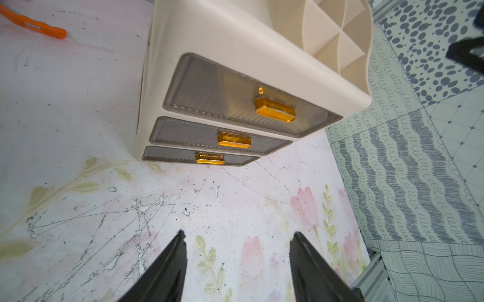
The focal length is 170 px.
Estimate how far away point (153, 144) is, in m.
0.21
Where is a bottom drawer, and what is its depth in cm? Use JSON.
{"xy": [155, 153], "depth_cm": 24.2}
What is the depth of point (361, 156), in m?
0.64
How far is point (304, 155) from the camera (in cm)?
53.1
